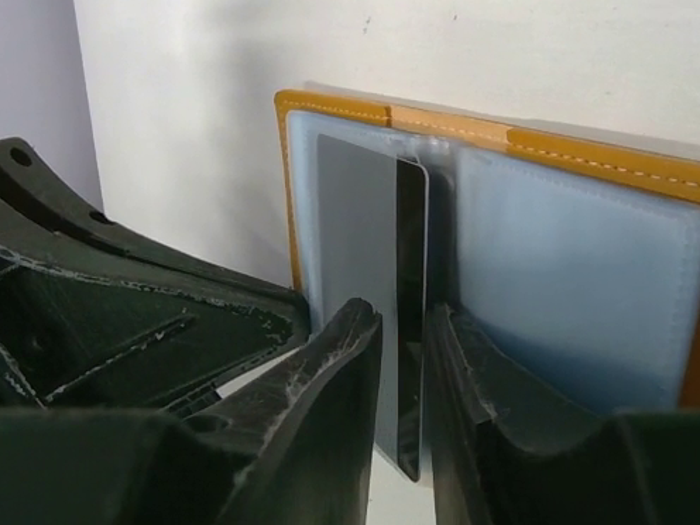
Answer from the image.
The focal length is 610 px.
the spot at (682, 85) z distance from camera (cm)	9
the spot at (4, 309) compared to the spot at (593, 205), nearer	spot at (593, 205)
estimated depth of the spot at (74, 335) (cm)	19
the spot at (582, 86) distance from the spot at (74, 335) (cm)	16
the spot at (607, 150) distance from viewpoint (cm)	10
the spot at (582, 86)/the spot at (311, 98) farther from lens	spot at (311, 98)
